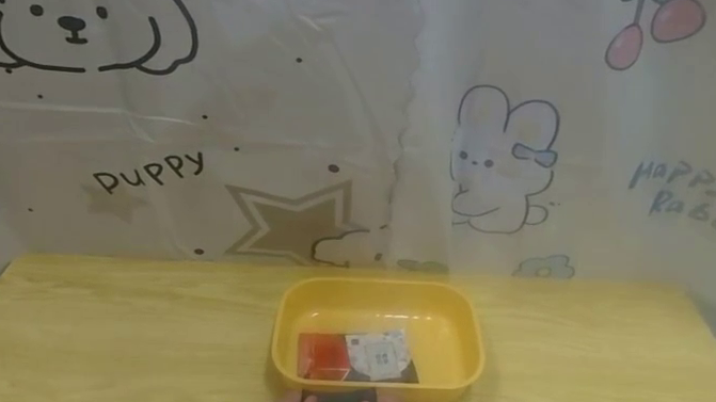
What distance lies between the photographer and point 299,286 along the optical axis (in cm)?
67.5

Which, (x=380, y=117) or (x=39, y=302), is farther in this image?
(x=39, y=302)

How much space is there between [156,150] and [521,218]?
0.479 meters

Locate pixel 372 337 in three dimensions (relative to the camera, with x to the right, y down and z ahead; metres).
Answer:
(0.018, 0.196, 0.698)

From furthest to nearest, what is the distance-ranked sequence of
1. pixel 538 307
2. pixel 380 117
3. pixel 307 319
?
pixel 538 307 → pixel 307 319 → pixel 380 117

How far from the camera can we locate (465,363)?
68.8 centimetres

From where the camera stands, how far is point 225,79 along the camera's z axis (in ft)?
1.856

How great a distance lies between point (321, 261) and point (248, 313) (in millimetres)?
132

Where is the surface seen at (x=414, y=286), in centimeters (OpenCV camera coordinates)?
(7.4, 12.5, 70.6)

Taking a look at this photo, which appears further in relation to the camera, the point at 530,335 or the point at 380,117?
the point at 530,335

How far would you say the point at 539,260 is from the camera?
0.784 metres

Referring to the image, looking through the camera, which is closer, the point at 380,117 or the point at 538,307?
the point at 380,117

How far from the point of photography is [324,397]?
539 mm

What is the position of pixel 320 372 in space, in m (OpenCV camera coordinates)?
(-0.044, 0.227, 0.648)

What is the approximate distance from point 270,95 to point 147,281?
1.259ft

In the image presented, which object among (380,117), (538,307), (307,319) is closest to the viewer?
(380,117)

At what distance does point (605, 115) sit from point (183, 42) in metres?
0.467

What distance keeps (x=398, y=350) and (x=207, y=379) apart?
0.236 m

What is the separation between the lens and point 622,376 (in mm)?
683

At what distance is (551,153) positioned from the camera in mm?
622

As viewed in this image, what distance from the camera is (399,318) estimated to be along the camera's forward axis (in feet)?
2.317

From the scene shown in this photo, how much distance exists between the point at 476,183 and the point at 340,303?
0.812 ft

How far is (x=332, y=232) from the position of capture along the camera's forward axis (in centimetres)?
74.4
